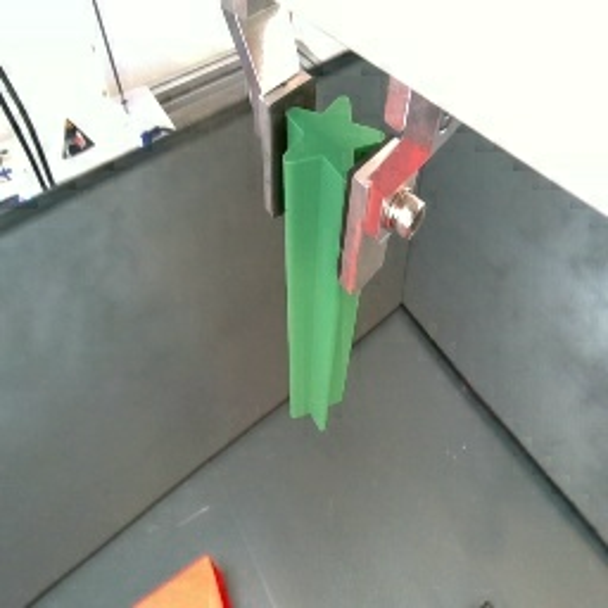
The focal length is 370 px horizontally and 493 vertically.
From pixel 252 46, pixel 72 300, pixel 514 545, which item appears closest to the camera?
pixel 252 46

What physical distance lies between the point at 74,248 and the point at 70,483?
5.79 inches

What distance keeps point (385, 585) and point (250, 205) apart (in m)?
0.28

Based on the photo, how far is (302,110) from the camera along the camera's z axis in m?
0.13

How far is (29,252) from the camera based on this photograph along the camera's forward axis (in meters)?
0.29

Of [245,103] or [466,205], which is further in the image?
[466,205]

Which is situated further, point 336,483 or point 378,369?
point 378,369

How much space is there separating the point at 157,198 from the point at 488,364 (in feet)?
1.12

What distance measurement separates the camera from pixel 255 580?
31.3cm

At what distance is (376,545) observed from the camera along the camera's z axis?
12.80 inches

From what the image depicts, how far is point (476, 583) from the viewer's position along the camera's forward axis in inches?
12.18

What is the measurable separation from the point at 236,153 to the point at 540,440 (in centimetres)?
34.9

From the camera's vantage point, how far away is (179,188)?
328 mm

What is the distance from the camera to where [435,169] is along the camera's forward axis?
413 mm

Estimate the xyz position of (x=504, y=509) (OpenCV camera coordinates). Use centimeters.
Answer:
(19.0, 13.9, 33.7)

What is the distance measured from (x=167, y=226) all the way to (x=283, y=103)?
8.88 inches

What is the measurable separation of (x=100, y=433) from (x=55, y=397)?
0.04 m

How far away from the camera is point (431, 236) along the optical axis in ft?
1.38

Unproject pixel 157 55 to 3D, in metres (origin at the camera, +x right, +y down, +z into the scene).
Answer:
(-0.280, -0.379, 0.742)

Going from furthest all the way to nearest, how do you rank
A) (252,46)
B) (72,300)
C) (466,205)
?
(466,205)
(72,300)
(252,46)

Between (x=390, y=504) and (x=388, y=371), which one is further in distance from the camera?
(x=388, y=371)

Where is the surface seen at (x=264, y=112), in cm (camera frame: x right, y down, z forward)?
(-1.1, -5.0, 12.7)

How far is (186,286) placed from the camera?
1.101 ft
